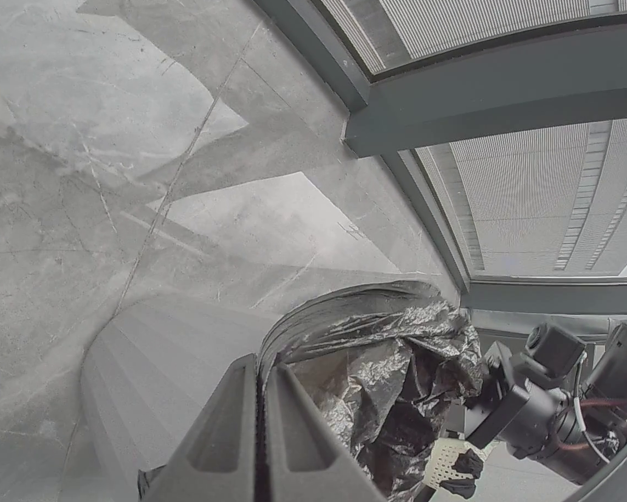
Depth reading at the surface at <272, 6> (millimeters)? Leave out the unit. 353
From where this photo was taken, how far away is the surface at <13, 215> (millimeters)? Leave out the unit. 150
Kindly provide the distance between the surface at <272, 6> and the surface at <263, 246>. Give it in millimeters. Leave out the unit. 384
Report the depth value at the surface at <465, 243>. Give it in millimeters. Leave out the unit. 1197
The surface at <284, 226> further away than the surface at <343, 110>? True or false? false
Relative to the surface at <263, 246>, how far back does the surface at <379, 179> sit (millimeters)? Leave out the unit. 290
